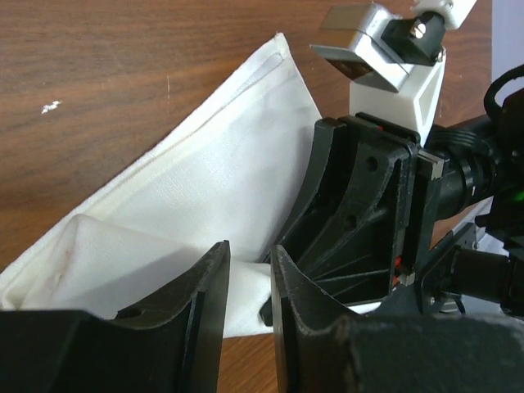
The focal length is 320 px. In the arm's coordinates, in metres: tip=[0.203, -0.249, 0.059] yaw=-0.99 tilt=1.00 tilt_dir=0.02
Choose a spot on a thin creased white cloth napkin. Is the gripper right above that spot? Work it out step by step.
Thin creased white cloth napkin: at (223, 178)
Going straight down, the gripper lands at: (198, 238)
Offset right in the image ≈ 0.016 m
Offset up in the image ≈ 0.035 m
Image right, in the arm's axes = (cos(yaw), sin(yaw)) = (cos(-0.99), sin(-0.99)) = (0.549, -0.836)
Image up, in the arm's axes = (-sin(yaw), cos(yaw)) = (0.836, 0.549)
Move = offset right × image right + offset up × image up = 0.016 × (0.549, -0.836) + 0.035 × (0.836, 0.549) = (0.038, 0.006) m
Goal = tip + move = (0.203, -0.249) + (0.038, 0.006) = (0.241, -0.243) m
Distance to move = √(0.038² + 0.006²) = 0.038 m
Lined up (within 0.02 m)? 0.038 ≥ 0.02, so no
